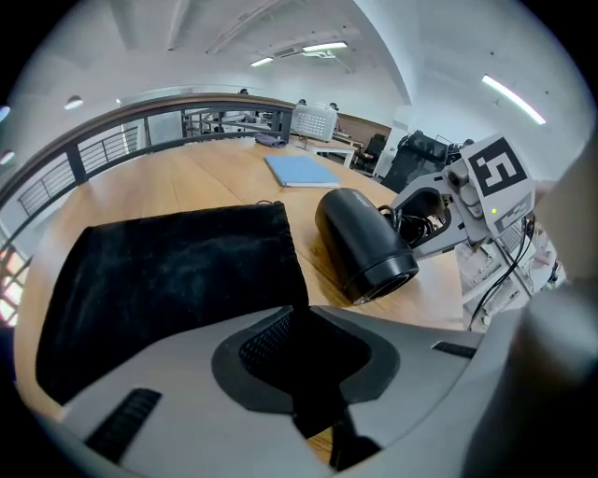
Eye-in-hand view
Measured in 3D, the distance from the spot at (x=276, y=112) to the spot at (x=291, y=202) is 1016 millimeters.
Measured in 3D, the distance from the spot at (x=208, y=197) to the spot at (x=187, y=165) is 213 millimeters.
Measured in 3D, the distance from the spot at (x=354, y=114) to the spot at (x=291, y=173) is 4536 millimeters.
